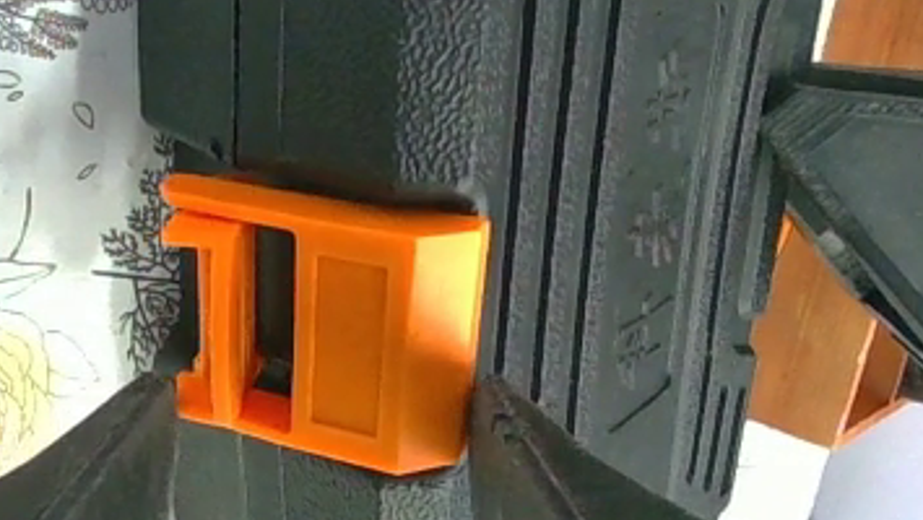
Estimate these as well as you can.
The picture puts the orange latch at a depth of 5.2 in.
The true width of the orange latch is 1.6 in.
